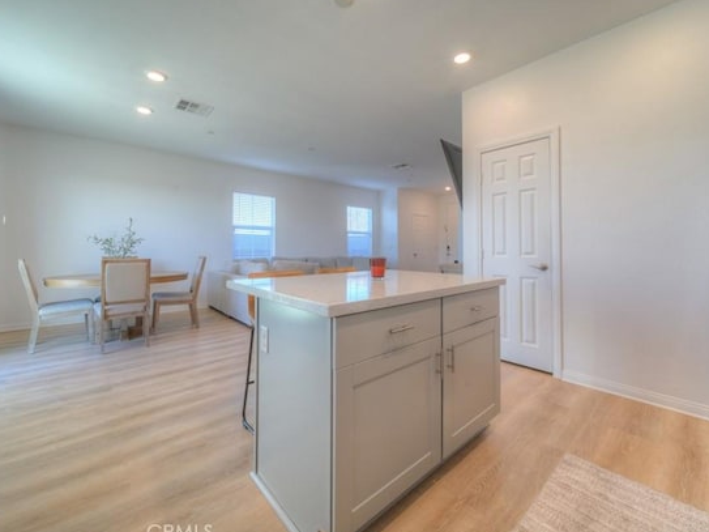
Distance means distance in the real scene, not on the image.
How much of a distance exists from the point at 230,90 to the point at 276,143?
155 cm

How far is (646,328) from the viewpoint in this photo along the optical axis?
2116mm

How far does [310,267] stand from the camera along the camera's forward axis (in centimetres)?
420

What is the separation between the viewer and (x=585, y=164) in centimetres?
236

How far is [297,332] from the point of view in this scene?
115 centimetres

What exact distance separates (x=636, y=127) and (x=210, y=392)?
355 cm

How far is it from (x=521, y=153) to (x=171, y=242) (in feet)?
17.3

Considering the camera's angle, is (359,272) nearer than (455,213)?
Yes

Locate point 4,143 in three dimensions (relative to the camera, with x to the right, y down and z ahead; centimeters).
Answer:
(-444, -156, 409)

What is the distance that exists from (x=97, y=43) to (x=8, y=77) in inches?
51.3

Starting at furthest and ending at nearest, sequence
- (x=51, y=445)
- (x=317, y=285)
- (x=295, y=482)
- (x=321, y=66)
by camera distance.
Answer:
(x=321, y=66) > (x=51, y=445) > (x=317, y=285) > (x=295, y=482)

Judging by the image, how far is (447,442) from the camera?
1.44 metres

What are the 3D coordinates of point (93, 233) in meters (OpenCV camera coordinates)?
(-3.81, -0.48, 4.68)

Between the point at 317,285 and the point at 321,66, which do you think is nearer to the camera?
the point at 317,285

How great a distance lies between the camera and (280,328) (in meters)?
1.25

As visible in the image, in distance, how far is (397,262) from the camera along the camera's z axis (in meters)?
8.14

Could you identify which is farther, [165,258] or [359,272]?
[165,258]

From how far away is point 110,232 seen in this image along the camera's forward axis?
4787mm

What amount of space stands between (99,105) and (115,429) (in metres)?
3.45

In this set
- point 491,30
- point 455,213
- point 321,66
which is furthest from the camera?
point 455,213

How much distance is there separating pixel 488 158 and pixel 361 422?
105 inches

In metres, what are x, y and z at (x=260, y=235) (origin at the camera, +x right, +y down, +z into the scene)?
(-1.90, -0.61, 6.45)

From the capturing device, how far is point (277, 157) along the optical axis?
214 inches
